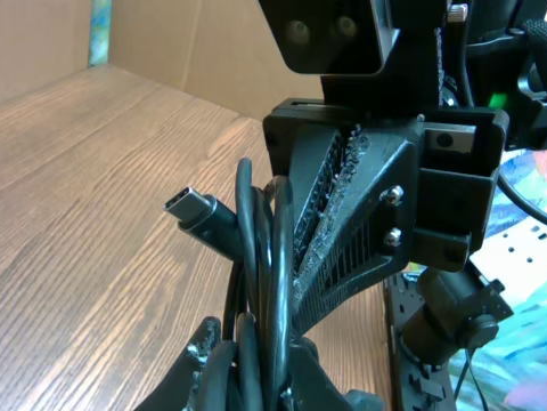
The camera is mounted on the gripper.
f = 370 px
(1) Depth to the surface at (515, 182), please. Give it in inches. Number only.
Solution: 36.3
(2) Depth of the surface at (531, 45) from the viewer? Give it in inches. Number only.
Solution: 7.6
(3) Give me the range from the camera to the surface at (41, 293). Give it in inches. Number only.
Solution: 15.8
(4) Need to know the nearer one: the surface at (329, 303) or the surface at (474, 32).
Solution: surface at (329, 303)
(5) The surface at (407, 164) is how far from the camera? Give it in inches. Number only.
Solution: 5.5
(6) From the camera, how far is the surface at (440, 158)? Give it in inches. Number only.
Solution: 6.1
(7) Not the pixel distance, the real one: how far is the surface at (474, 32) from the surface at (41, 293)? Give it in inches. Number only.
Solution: 18.1
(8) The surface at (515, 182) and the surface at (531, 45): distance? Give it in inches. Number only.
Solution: 33.8
